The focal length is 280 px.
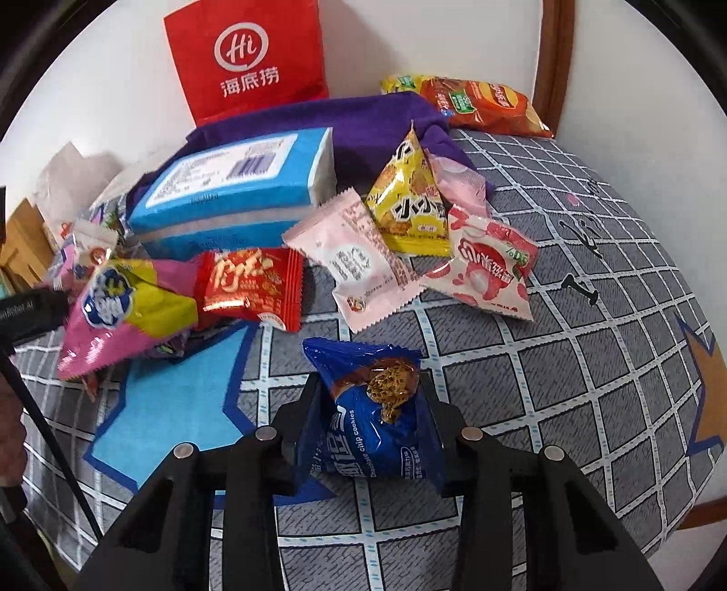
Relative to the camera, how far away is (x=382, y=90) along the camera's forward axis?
389 millimetres

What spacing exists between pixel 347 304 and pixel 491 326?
0.263 ft

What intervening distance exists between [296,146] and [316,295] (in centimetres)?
10.4

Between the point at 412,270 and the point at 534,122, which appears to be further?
the point at 534,122

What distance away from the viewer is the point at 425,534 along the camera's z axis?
89mm

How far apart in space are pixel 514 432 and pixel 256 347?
139mm

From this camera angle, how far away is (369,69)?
0.383 metres

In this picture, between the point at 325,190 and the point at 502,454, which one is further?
the point at 325,190

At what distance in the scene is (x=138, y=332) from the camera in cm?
10.8

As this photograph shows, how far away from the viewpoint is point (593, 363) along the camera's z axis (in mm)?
122

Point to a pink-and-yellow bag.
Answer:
[122, 313]

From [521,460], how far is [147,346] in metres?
0.171

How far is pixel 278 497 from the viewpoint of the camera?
0.323 ft

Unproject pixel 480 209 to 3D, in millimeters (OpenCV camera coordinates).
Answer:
(78, -70, 177)

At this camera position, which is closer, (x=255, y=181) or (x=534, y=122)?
(x=255, y=181)

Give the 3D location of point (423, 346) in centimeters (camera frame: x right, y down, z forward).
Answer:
(2.7, 1.9, 13.8)

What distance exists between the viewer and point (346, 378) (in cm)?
10.3

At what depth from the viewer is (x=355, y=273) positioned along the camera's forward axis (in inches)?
5.80
